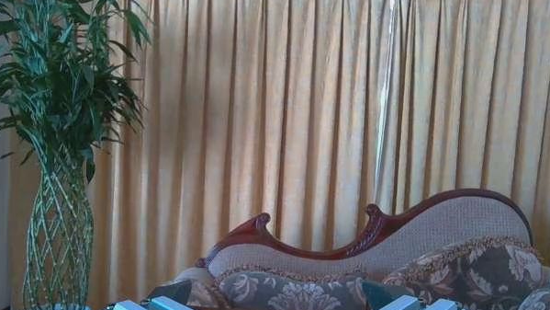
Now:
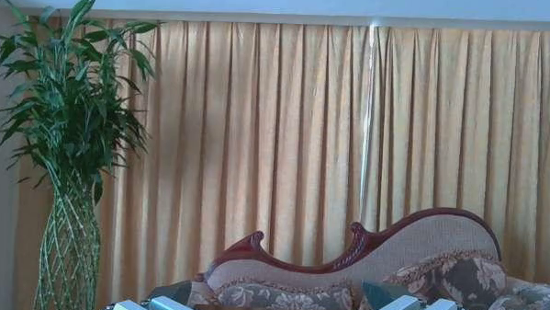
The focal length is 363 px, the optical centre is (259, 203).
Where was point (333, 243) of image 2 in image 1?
[346, 226]
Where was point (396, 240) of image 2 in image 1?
[416, 224]
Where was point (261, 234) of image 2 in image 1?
[267, 216]
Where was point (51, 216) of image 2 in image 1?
[38, 196]
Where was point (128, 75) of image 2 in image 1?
[122, 42]
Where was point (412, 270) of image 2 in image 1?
[435, 258]
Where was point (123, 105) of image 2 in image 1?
[115, 73]
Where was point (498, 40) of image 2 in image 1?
[536, 0]
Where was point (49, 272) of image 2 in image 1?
[36, 256]
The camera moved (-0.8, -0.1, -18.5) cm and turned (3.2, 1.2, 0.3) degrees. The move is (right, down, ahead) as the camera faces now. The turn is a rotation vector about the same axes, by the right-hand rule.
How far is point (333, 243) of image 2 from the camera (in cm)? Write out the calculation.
Same point in image 1: (346, 226)
Lens distortion: small
Without the rotation = (346, 226) rotated by (-3.2, -1.2, -0.3) degrees = (339, 246)
Shift in x = 339 − 333 = 6 px, too small to triangulate
Depth by eye ≈ 257.7 cm
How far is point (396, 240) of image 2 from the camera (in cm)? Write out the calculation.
Same point in image 1: (416, 224)
Lens distortion: small
Without the rotation = (416, 224) rotated by (-3.2, -1.2, -0.3) degrees = (408, 243)
Shift in x = 408 − 396 = 12 px
Pixels from centre = 408 − 259 = 149 px
Depth = (focal length × move right − pixels from centre × move ahead) ÷ shift = (363 × (-0.8) − 149 × (-18.5)) ÷ 12 = (-290.4 − (-2756.5)) ÷ 12 = 2466.1 ÷ 12 = 205.5 cm
